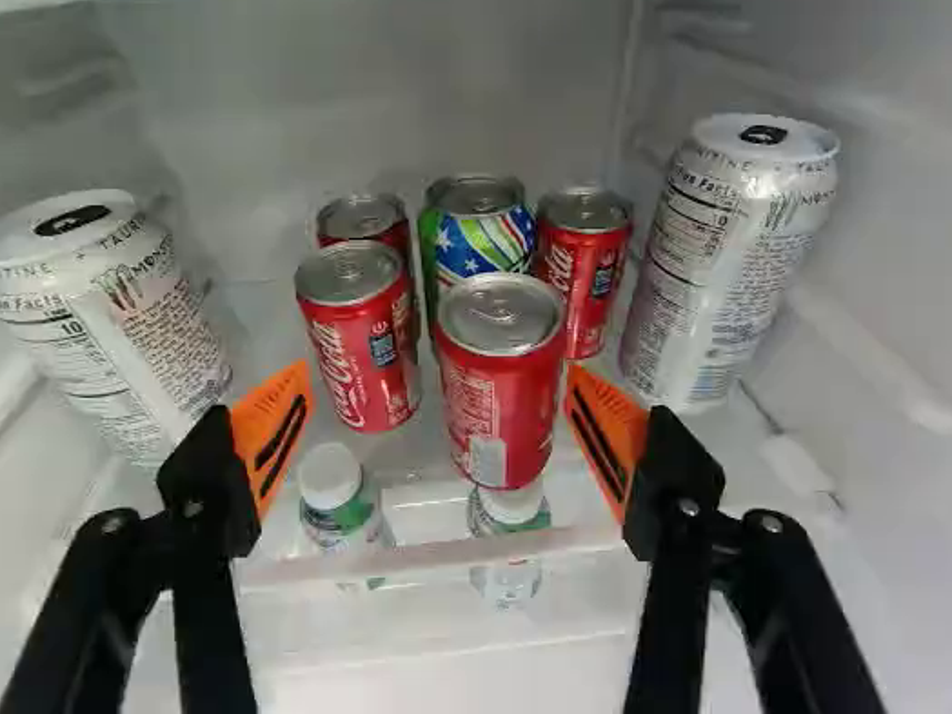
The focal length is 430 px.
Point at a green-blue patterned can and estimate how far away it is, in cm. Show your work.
Pixel: (475, 233)
Edges: (422, 250), (534, 237)
Size in pixels = √((534 − 422)² + (250 − 237)²) = 113 px
Real size ≈ 6.1 cm
Depth = focal length × real size / size in pixels = 430 × 6.1 / 113 = 23.2 cm
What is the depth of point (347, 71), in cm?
33.1
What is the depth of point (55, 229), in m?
0.158
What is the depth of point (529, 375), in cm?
17.6
